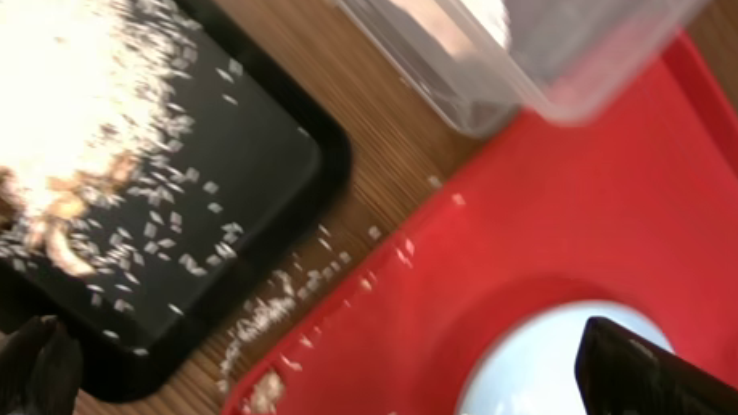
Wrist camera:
whats the distance gripper tips -> the black tray at (266, 148)
A: 101.9 centimetres
B: 10.1 centimetres
C: 21.9 centimetres
D: 47.2 centimetres
Answer:
C
